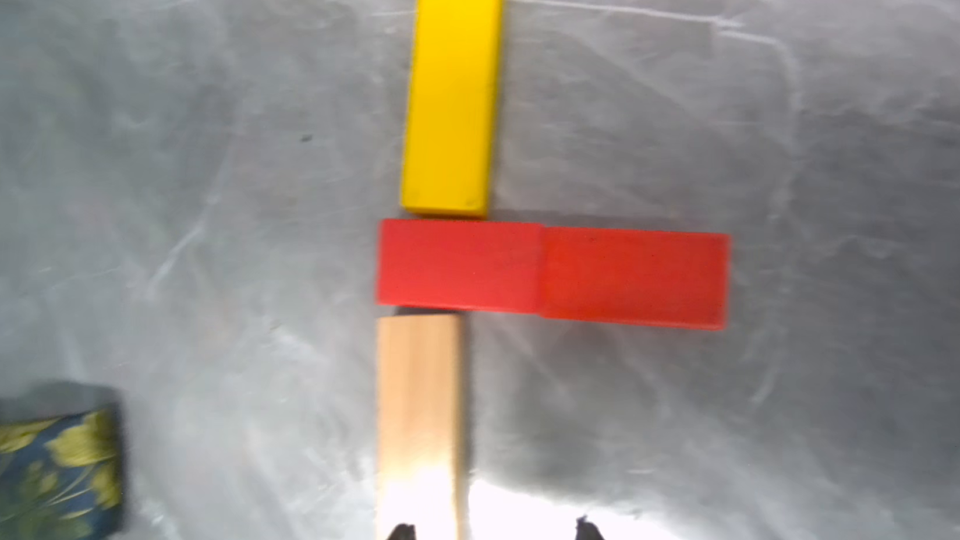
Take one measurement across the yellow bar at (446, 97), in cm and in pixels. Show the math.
Actual size ≈ 3.2 cm
Edges: (408, 94), (497, 101)
Apparent size = √((497 − 408)² + (101 − 94)²) = 89 px
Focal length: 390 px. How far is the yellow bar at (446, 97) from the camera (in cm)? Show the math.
Depth = focal length × actual size / apparent size = 390 × 3.2 / 89 = 14.0 cm
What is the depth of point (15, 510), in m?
0.157
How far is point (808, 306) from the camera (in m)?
0.134
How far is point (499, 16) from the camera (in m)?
0.140
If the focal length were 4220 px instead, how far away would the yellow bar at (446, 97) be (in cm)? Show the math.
Depth = focal length × actual size / apparent size = 4220 × 3.2 / 89 = 151.7 cm
